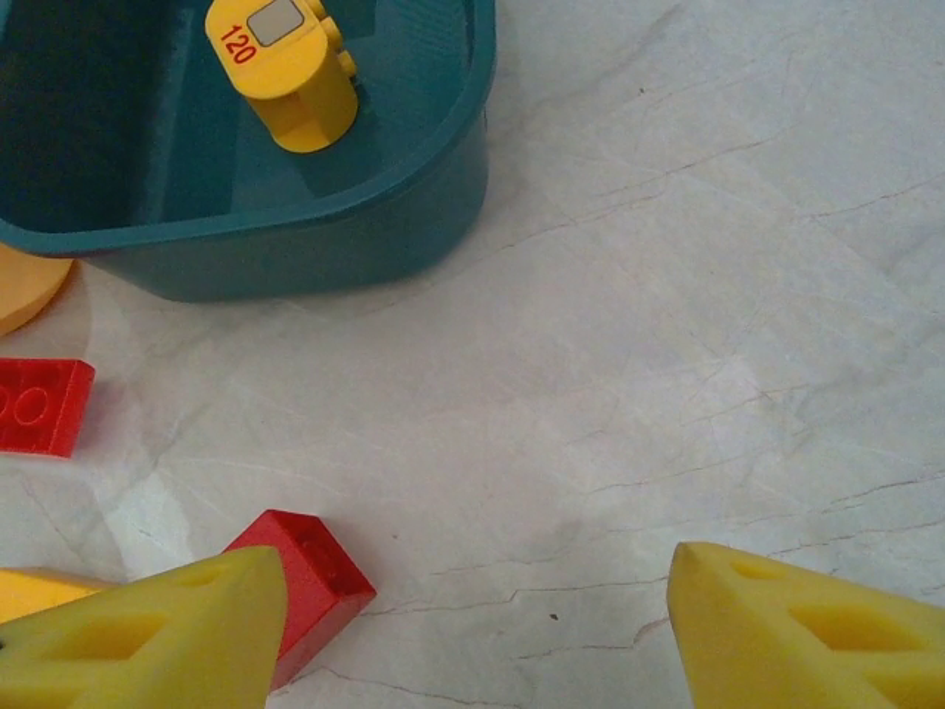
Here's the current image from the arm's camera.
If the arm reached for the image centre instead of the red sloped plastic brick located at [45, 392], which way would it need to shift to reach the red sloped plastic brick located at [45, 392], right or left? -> Left
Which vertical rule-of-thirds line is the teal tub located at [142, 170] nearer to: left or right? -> Left
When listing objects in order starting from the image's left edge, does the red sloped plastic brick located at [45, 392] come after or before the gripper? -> Before
